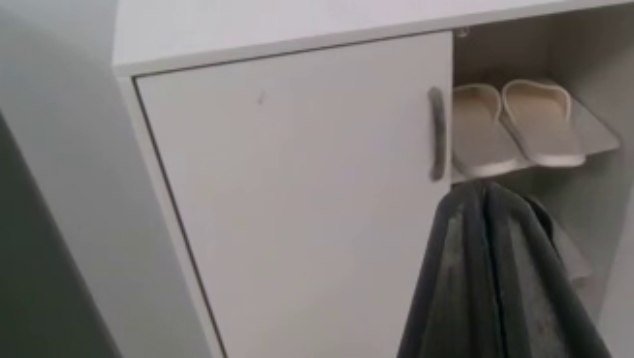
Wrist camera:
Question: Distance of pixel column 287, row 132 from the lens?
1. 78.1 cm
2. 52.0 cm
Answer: 2

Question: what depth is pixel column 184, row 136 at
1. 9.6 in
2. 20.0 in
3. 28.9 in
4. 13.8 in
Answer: 2

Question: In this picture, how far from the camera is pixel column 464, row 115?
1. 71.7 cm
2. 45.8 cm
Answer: 1

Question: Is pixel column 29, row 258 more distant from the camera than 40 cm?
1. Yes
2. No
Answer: 1

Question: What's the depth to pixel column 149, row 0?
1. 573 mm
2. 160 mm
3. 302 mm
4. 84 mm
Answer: 1

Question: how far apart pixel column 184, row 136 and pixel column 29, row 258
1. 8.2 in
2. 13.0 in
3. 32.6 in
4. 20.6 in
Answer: 2

